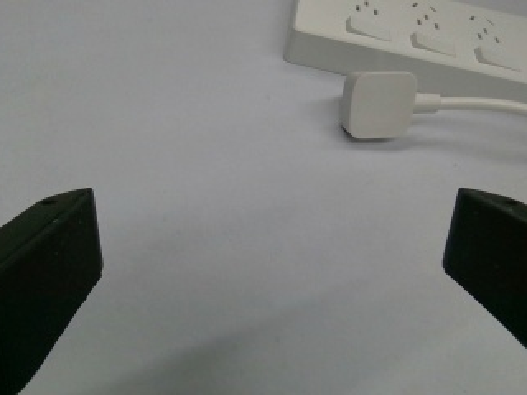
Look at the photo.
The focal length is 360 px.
Q: Suppose the plug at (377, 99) leans over sideways onto the white power strip. Which side of the plug should be propped, right or left, camera's view?
A. left
B. right
A: B
Q: Which side of the plug, right or left in the camera view, faces away from the white power strip?
A. left
B. right
A: A
